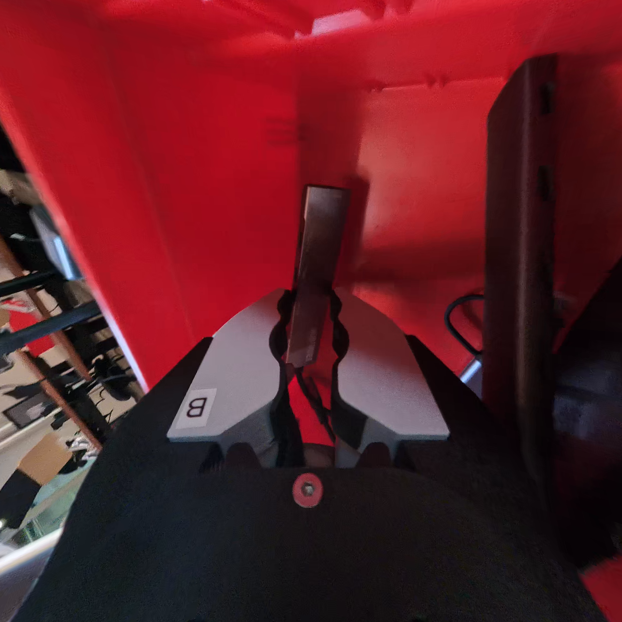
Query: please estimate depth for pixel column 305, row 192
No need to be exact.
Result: Approximately 0.11 m
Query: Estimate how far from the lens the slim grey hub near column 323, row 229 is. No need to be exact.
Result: Approximately 0.12 m
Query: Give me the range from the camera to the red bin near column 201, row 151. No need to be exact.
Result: Approximately 0.10 m
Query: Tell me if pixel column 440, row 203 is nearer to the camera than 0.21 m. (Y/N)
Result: Y
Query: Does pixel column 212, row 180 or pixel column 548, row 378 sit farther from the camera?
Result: Pixel column 212, row 180
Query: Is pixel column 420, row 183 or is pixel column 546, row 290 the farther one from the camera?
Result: Pixel column 420, row 183
